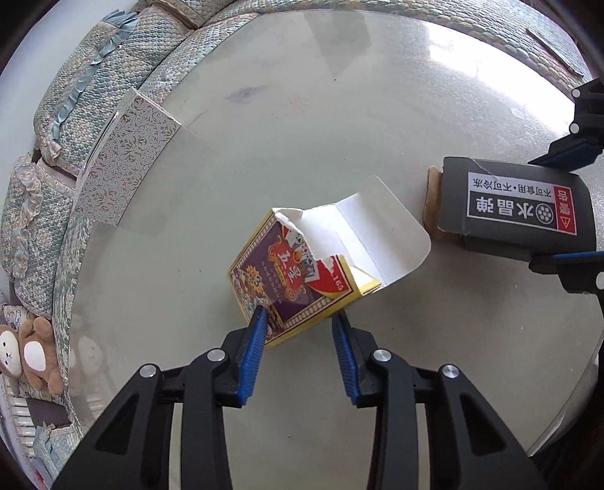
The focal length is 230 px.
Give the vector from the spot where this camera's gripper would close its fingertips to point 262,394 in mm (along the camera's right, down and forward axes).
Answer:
(-27, 69, 17)

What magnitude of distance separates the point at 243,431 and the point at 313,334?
0.362 ft

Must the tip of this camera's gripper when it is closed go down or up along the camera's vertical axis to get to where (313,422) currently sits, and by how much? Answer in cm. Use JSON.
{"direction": "down", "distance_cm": 8.2}

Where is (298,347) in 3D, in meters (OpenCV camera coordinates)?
(0.000, 0.062, 0.144)

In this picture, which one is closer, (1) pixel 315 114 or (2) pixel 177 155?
(1) pixel 315 114

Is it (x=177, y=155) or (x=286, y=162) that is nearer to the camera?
(x=286, y=162)

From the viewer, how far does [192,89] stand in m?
0.275

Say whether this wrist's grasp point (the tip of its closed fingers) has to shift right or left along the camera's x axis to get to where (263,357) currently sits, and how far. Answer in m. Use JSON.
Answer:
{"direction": "left", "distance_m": 0.025}

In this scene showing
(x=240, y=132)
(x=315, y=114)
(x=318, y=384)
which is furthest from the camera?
(x=240, y=132)

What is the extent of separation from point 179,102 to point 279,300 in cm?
36.7

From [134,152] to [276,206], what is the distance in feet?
0.762

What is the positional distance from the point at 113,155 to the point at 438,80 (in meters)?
0.372

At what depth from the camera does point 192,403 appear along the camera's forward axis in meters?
0.051

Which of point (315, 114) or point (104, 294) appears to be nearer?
point (315, 114)

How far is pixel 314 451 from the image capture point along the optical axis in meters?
0.124

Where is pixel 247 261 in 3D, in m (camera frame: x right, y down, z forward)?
(-0.029, 0.004, 0.129)

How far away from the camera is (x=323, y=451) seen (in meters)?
0.122

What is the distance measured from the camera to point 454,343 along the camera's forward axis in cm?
10.8

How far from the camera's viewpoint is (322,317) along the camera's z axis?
0.096 meters

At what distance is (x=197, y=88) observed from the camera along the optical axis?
10.56 inches

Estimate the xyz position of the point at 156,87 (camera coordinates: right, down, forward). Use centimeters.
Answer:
(-48.2, -56.4, 51.8)

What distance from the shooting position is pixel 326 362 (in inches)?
5.34

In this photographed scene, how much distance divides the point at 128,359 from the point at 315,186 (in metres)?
0.307

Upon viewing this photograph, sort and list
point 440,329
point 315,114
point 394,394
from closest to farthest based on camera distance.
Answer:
1. point 394,394
2. point 440,329
3. point 315,114

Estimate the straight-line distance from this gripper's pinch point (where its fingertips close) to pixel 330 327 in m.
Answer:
0.024

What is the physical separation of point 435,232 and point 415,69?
164 mm

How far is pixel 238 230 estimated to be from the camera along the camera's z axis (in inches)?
7.04
